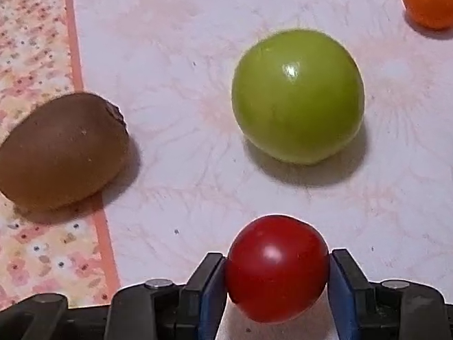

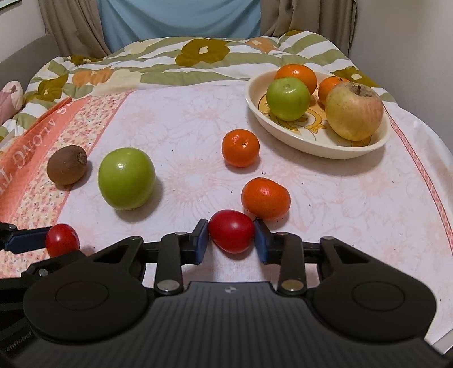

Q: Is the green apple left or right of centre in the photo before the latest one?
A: right
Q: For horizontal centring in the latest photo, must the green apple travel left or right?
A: right
